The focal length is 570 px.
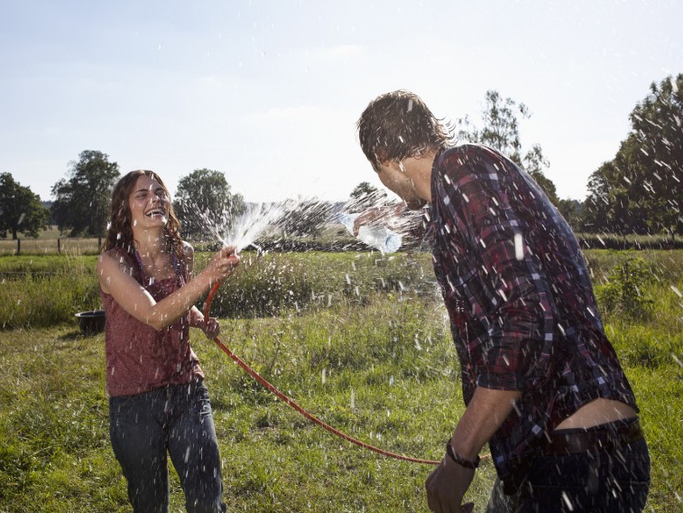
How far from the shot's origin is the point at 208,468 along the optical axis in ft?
8.72

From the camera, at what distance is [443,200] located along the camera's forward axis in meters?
1.57

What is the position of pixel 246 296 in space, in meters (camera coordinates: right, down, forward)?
(-2.15, 0.91, 12.84)

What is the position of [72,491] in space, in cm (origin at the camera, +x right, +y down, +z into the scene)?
(-215, 188, 449)

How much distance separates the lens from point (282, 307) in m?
11.9

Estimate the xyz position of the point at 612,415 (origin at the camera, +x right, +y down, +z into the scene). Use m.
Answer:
(0.70, 0.41, 1.48)

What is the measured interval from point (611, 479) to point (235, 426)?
483cm

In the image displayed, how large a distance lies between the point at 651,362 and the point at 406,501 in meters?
4.61

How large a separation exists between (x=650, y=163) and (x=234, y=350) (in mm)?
31930

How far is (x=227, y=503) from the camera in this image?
170 inches

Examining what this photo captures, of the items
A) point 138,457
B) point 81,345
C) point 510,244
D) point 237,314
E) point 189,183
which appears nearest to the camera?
point 510,244

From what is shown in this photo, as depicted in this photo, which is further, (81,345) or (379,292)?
(379,292)

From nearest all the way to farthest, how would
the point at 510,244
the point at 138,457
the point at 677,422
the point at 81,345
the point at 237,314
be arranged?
1. the point at 510,244
2. the point at 138,457
3. the point at 677,422
4. the point at 81,345
5. the point at 237,314

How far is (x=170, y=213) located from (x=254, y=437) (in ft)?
9.79

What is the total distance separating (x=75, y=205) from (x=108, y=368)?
247ft

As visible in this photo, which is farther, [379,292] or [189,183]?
[189,183]

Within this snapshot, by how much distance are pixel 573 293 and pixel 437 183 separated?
47cm

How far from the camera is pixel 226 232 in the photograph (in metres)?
3.59

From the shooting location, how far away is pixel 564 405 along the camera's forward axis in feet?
4.84

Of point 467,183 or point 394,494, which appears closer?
point 467,183

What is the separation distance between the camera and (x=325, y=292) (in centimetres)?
1267

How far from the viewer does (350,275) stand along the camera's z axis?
14110mm

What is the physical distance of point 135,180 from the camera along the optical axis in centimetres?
314
